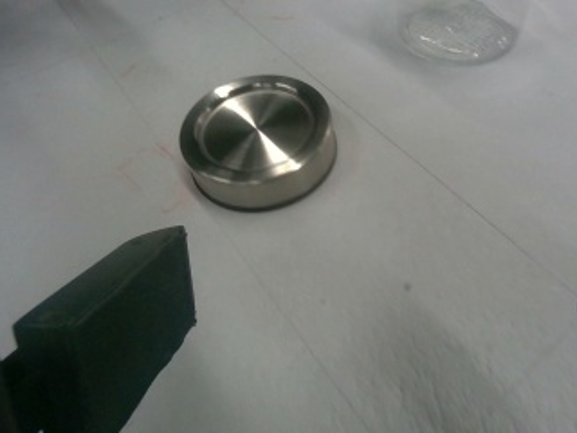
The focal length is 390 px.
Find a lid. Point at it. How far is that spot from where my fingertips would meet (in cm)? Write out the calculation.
Where the fingertips would meet: pixel (380, 239), depth ≈ 11.2 cm
Lid: pixel (258, 141), depth ≈ 18.0 cm
Ahead = object depth - fingertip depth = 18.0 - 11.2 = 6.8 cm
Right of the fingertips ≈ -5.0 cm
Down from the fingertips ≈ -4.1 cm
Total distance = sqrt(ahead^2 + right^2 + down^2) = sqrt(6.8^2 + (-5.0)^2 + (-4.1)^2) = 9.4 cm
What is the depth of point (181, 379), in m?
0.143
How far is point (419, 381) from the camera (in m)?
0.139
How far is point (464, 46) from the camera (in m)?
0.239
